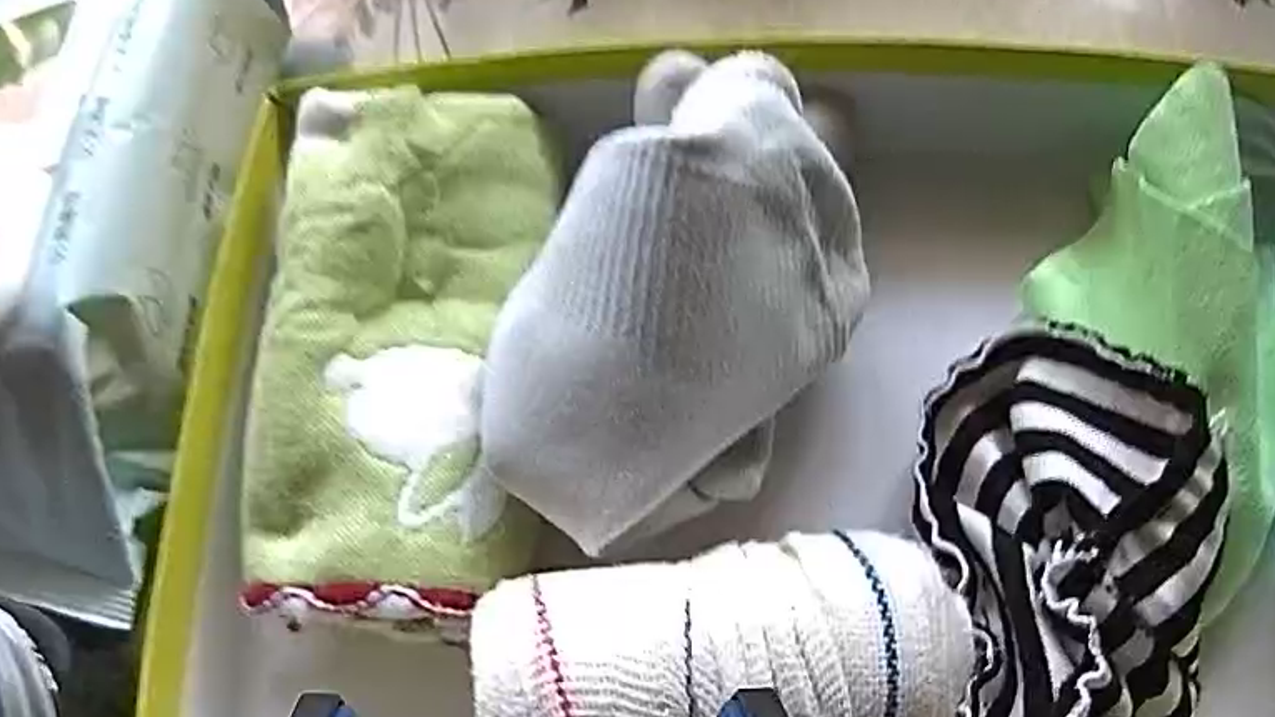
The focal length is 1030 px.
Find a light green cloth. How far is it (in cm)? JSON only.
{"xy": [1184, 255], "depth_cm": 15.5}
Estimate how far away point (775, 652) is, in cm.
14.9
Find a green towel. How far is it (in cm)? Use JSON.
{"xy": [392, 322], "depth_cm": 19.4}
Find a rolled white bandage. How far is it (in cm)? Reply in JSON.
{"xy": [700, 674], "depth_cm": 14.9}
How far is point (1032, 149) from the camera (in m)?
0.198
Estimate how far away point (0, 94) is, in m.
0.204
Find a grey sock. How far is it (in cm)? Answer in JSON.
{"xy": [667, 339], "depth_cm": 16.2}
